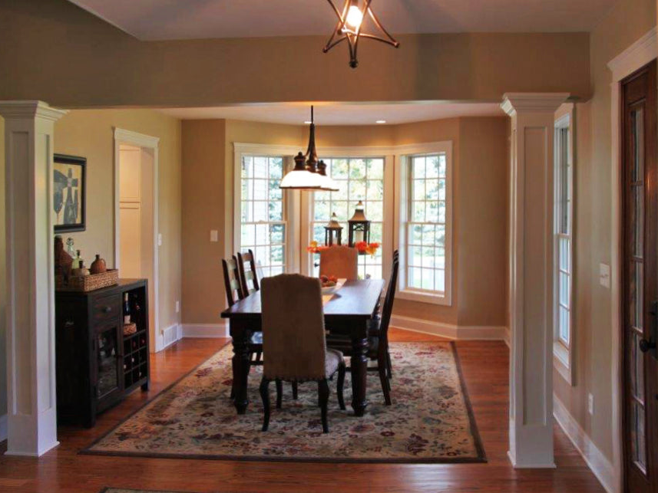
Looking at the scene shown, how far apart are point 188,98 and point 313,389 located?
2.61 meters

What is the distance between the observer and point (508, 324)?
7180 millimetres

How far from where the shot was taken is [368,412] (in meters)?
4.64

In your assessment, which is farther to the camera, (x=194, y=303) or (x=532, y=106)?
(x=194, y=303)

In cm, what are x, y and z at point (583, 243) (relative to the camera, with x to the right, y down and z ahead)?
(150, -2, 383)

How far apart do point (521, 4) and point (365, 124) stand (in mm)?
4787

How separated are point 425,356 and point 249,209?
276cm

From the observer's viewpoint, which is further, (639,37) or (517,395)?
(517,395)

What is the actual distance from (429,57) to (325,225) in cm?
465

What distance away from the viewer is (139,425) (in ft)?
14.4

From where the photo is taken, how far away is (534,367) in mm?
3688

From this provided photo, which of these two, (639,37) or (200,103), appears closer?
(639,37)

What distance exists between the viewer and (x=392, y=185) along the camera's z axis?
805 centimetres

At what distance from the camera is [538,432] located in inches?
145

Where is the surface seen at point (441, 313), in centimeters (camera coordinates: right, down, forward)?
(132, 78, 759)

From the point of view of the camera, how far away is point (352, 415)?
15.0ft

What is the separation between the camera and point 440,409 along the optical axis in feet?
15.7

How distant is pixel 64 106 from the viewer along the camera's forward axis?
3.89m

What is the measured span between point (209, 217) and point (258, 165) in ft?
3.05

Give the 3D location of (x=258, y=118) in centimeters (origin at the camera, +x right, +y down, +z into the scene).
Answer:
(-81, -146, 738)

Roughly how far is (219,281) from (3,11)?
399 centimetres

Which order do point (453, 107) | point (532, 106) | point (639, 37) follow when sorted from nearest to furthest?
point (639, 37) < point (532, 106) < point (453, 107)

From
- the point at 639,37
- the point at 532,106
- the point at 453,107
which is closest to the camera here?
the point at 639,37
